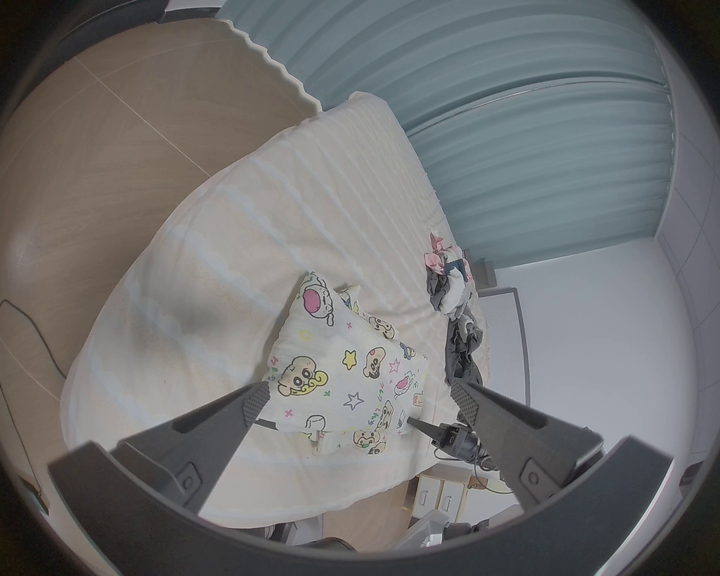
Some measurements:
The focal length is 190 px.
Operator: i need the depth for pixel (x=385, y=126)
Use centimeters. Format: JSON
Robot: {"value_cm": 67.0}
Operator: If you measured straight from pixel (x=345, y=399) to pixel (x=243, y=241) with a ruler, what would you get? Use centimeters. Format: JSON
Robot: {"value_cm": 21.0}
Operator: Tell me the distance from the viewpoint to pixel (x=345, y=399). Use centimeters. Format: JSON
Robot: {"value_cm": 19.7}
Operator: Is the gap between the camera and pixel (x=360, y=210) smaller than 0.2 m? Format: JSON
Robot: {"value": false}
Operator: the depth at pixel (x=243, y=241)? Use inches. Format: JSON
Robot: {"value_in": 7.7}
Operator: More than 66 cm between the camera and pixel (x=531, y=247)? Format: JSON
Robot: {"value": true}
